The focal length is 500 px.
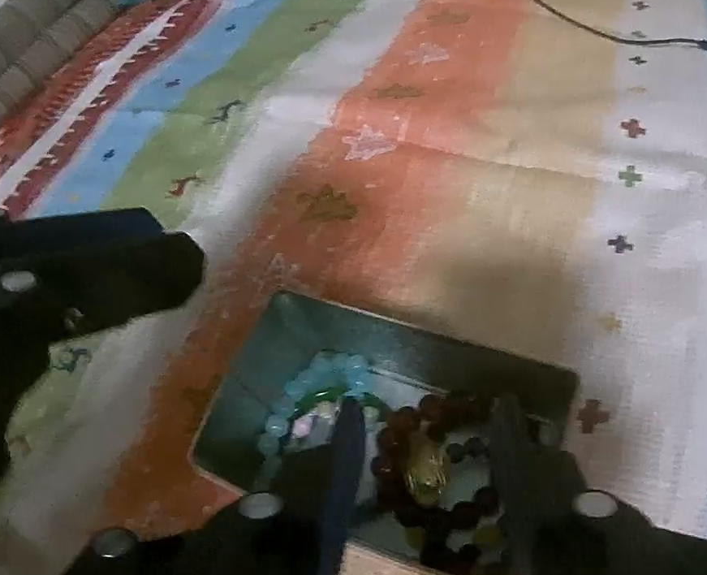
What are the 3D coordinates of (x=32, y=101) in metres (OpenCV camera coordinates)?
(-0.474, -0.260, 0.573)

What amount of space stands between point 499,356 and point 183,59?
0.51 m

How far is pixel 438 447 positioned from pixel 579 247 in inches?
5.86

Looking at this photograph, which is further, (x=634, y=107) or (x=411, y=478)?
(x=634, y=107)

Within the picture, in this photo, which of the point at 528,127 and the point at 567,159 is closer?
the point at 567,159

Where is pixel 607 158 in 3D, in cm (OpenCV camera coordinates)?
(17.2, -9.0, 30.3)

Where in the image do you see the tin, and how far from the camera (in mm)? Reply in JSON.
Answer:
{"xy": [308, 330], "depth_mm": 252}

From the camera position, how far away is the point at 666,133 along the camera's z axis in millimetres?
306

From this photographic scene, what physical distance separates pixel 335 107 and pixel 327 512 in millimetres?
358

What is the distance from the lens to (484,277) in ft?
0.93

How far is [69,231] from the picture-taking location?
0.354 ft

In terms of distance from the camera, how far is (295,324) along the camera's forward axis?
24.3cm

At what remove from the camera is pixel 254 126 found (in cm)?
39.6

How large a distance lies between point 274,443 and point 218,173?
224 mm

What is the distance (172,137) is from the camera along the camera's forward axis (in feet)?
1.39

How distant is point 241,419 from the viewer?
220mm

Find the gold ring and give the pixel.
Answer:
(426, 469)

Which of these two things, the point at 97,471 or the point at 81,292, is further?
the point at 97,471

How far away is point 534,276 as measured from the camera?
27.5cm
